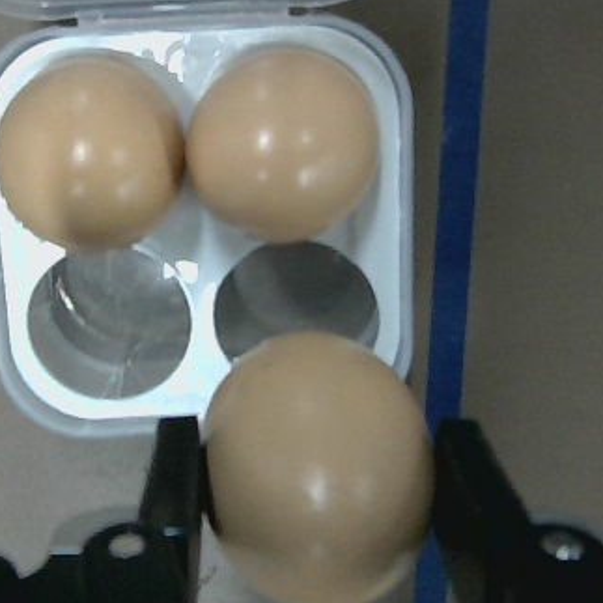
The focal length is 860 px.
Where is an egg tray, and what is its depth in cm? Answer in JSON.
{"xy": [118, 340], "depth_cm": 22.9}
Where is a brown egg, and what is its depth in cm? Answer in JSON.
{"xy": [88, 142], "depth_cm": 17.7}
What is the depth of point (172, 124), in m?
0.187
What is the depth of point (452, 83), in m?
0.227
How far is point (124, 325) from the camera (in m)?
0.229
